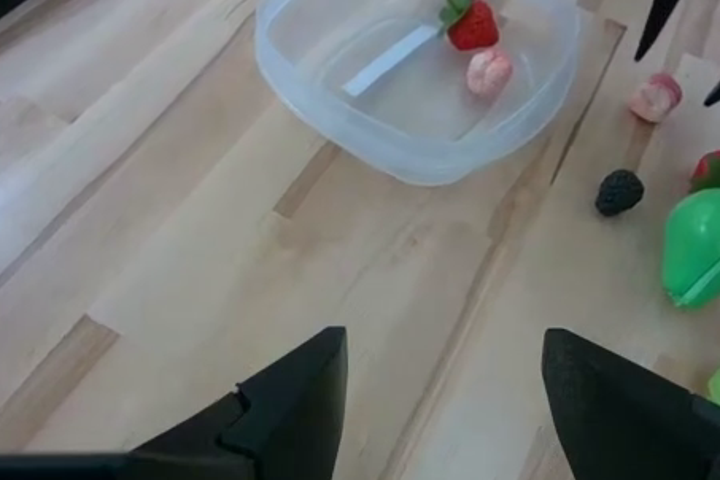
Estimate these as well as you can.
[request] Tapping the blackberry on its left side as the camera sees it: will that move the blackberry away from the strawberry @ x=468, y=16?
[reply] yes
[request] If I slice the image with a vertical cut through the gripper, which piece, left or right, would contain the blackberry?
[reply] right
